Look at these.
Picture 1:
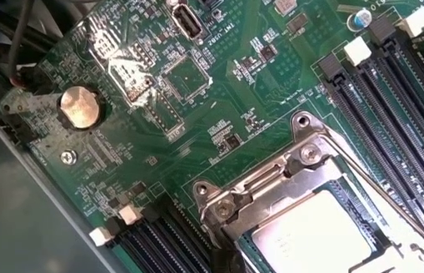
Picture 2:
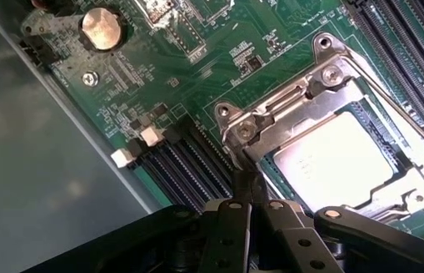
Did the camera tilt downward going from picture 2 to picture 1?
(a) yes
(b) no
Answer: b
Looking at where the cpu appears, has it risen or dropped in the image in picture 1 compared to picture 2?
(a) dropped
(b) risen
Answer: a
